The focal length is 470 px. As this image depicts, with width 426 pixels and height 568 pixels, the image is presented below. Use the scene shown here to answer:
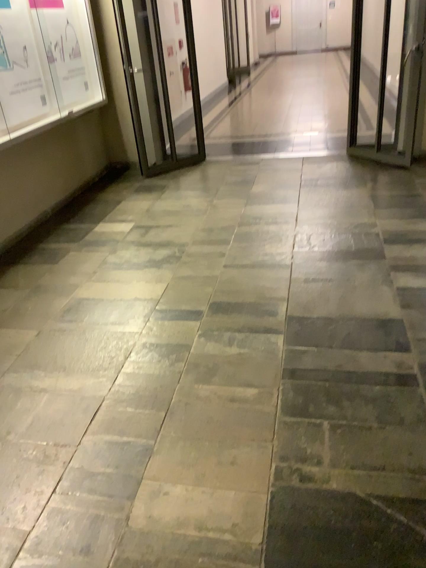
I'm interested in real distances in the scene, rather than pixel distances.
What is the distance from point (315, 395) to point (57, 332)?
56.6 inches

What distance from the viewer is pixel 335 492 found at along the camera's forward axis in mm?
1569

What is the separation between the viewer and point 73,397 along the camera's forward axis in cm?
212

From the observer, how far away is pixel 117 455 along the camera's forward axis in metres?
1.80

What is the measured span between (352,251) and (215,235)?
3.36ft

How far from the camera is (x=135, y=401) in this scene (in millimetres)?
2049

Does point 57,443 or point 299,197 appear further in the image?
point 299,197

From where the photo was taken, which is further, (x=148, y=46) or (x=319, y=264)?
(x=148, y=46)

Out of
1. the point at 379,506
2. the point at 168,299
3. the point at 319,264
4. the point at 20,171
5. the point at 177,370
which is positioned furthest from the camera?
the point at 20,171

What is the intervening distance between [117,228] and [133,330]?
61.5 inches

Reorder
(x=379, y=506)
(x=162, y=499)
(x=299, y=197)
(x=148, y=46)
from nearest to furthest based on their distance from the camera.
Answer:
(x=379, y=506), (x=162, y=499), (x=299, y=197), (x=148, y=46)

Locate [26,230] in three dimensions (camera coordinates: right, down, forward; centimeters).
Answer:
(-154, -39, 391)

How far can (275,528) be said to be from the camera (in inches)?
58.2

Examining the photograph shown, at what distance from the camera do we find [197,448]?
179cm

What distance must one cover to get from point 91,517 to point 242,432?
2.02ft

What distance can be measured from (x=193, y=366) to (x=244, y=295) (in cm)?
68

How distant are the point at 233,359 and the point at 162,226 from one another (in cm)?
187

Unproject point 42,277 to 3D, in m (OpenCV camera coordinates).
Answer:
(-1.17, 0.00, 3.25)

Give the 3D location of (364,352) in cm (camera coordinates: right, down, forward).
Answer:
(70, 35, 219)

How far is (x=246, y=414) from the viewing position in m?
1.92

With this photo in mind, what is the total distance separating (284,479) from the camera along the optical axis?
163 cm

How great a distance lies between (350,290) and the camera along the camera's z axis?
2.69 meters

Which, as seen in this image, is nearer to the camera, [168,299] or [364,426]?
[364,426]
